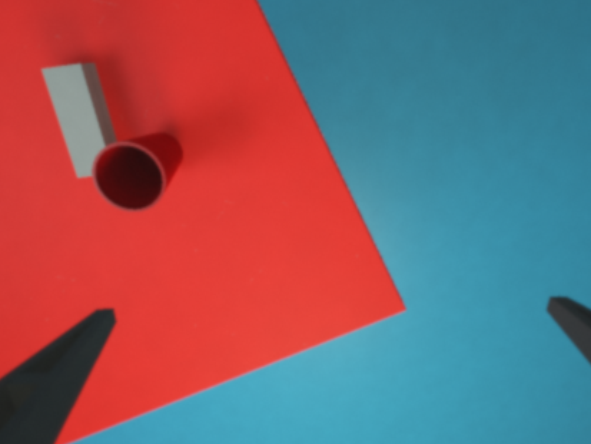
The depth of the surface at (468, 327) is 1.617 m.
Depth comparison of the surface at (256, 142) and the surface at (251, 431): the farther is the surface at (251, 431).
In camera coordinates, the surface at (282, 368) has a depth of 1.713 m.
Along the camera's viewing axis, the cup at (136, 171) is 0.456 m out.
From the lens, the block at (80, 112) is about 0.430 m away.
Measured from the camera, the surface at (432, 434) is 1.860 m away.
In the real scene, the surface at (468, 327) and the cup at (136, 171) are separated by 1.531 m, point to point.
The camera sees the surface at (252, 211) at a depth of 0.510 m.
